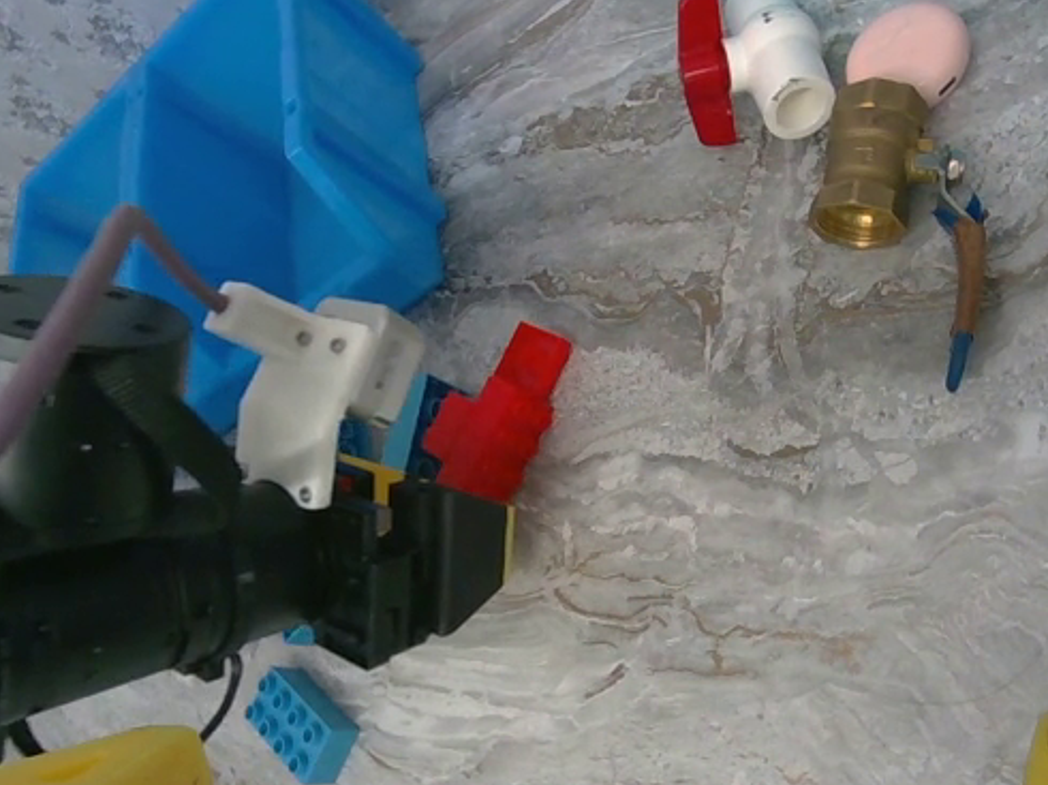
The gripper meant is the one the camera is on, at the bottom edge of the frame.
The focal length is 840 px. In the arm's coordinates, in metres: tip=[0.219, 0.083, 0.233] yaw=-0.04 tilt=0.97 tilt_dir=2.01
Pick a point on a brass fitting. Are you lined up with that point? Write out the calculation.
Brass fitting: at (875, 142)
Where the gripper would land if it went straight down: (1006, 760)
Gap right in the image ≈ 0.000 m
Gap up in the image ≈ 0.222 m
Image right, in the arm's axes = (cos(yaw), sin(yaw)) = (cos(-0.04), sin(-0.04)) = (0.999, -0.040)
Image up, in the arm's axes = (-sin(yaw), cos(yaw)) = (0.040, 0.999)
Move = gap right × image right + gap up × image up = 0.000 × (0.999, -0.040) + 0.222 × (0.040, 0.999) = (0.009, 0.222) m
New position = tip + move = (0.219, 0.083) + (0.009, 0.222) = (0.228, 0.305) m
Length of the move = √(0.009² + 0.222²) = 0.222 m
Lined up (within 0.02 m)? 0.222 ≥ 0.02, so no
